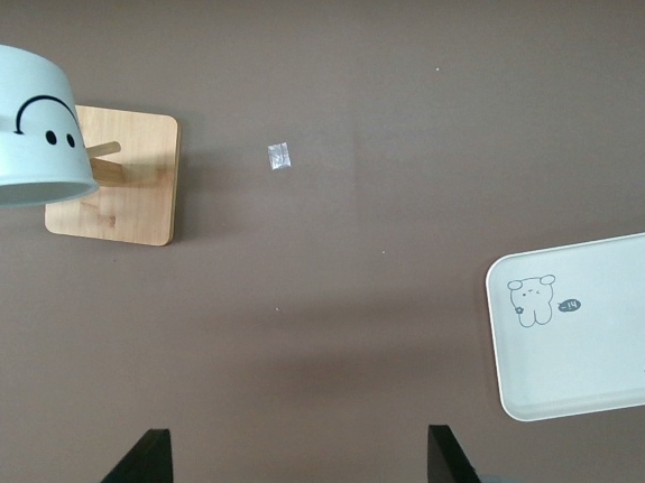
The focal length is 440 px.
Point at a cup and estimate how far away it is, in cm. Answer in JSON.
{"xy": [18, 128], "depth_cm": 26.3}
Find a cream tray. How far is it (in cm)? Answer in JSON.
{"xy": [596, 335], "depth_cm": 54.4}
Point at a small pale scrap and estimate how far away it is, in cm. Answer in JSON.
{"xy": [279, 157], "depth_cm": 53.2}
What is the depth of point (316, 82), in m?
0.52
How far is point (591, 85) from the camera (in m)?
0.51
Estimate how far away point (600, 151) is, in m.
0.52
